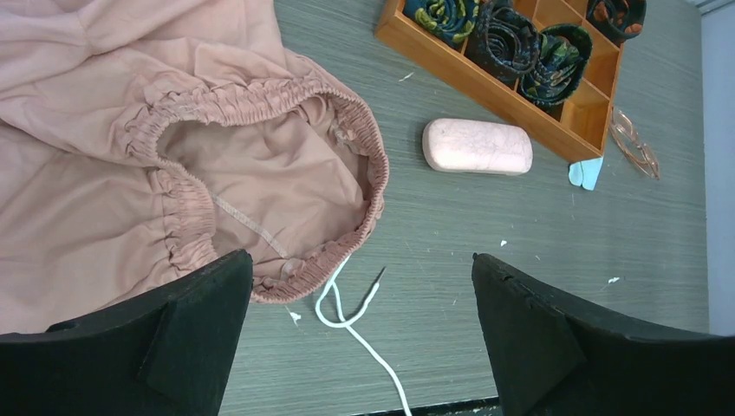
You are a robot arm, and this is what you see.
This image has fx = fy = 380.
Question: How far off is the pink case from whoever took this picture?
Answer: 16.8 inches.

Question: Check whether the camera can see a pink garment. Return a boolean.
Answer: True

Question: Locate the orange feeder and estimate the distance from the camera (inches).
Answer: Orange feeder not found.

